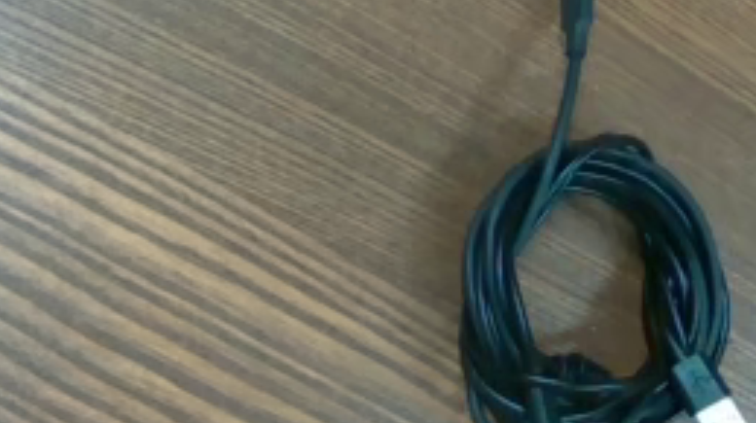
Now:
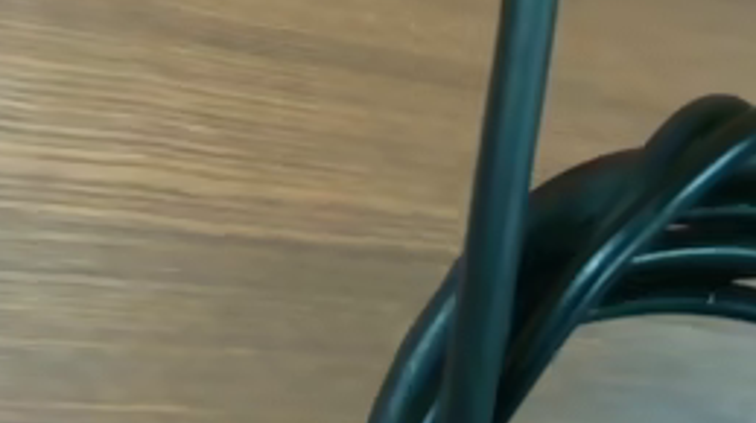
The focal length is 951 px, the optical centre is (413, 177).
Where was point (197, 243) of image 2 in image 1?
[630, 41]
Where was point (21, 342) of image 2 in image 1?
[510, 52]
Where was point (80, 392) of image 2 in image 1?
[534, 102]
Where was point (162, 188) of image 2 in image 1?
out of view
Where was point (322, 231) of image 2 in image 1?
[707, 73]
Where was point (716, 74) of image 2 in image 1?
out of view
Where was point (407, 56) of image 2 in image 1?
out of view
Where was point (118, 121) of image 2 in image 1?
out of view
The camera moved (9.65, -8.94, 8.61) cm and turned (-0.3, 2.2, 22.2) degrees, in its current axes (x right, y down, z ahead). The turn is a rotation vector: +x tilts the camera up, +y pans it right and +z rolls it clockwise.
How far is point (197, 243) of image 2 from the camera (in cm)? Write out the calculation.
Match in image 1: (630, 41)
Lens distortion: small
Without the rotation = (630, 41) rotated by (0.3, -2.2, -22.2) degrees = (525, -28)
Disparity in x = 525 - 197 = 328 px
Pixels from centre = 525 - 413 = 112 px
Depth = (focal length · move right - pixels from centre · move ahead) / disparity = (951 · 9.65 - 112 · 8.61) / 328 = (9177.15 - 964.32) / 328 = 8212.83 / 328 = 25.0 cm
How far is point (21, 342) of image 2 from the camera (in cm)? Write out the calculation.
Match in image 1: (510, 52)
Lens distortion: small
Without the rotation = (510, 52) rotated by (0.3, -2.2, -22.2) degrees = (419, 27)
Disparity in x = 419 - 21 = 398 px
Pixels from centre = 419 - 413 = 6 px
Depth = (focal length · move right - pixels from centre · move ahead) / disparity = (951 · 9.65 - 6 · 8.61) / 398 = (9177.15 - 51.66) / 398 = 9125.49 / 398 = 22.9 cm
